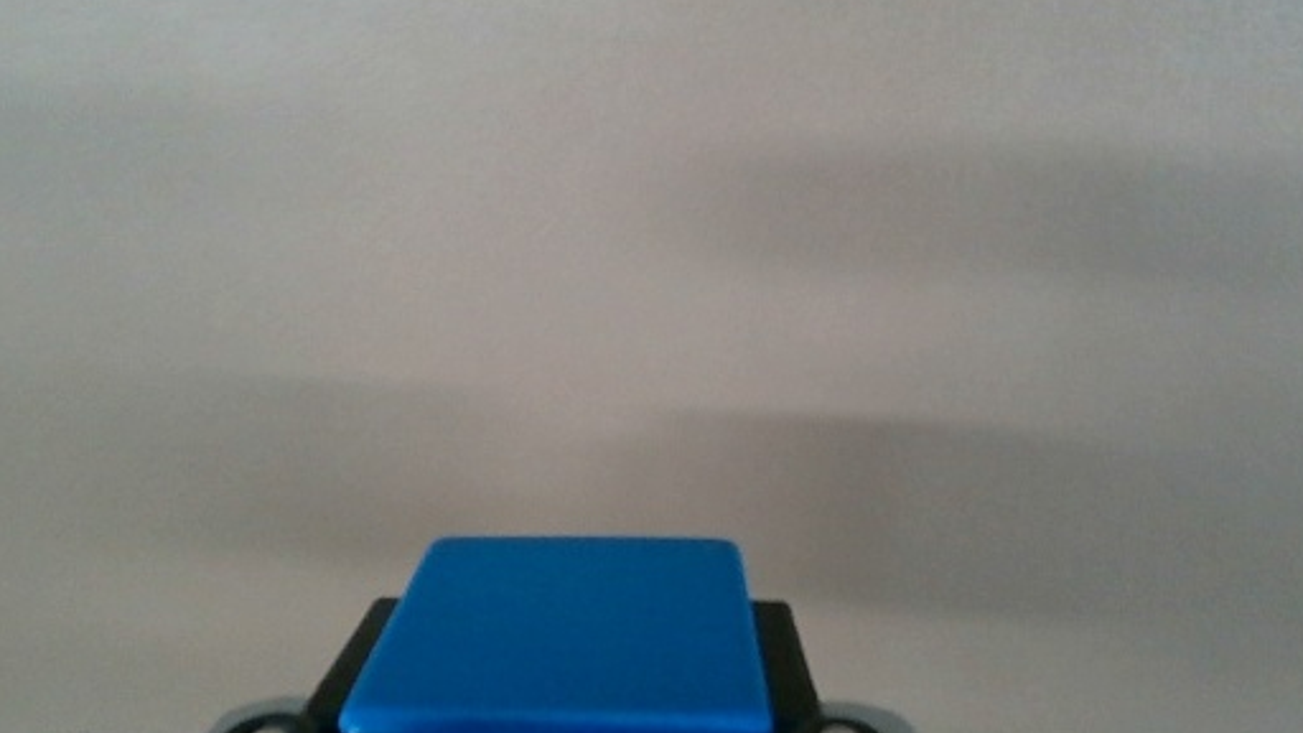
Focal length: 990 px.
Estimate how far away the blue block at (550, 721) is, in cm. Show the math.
Actual size ≈ 4.9 cm
Edges: (339, 721), (769, 721)
Apparent size = 769 - 339 = 430 px
Distance from the camera = focal length × actual size / apparent size = 990 × 4.9 / 430 = 11.3 cm
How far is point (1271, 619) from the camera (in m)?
0.277
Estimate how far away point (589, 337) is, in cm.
27.0
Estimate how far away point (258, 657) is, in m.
0.303
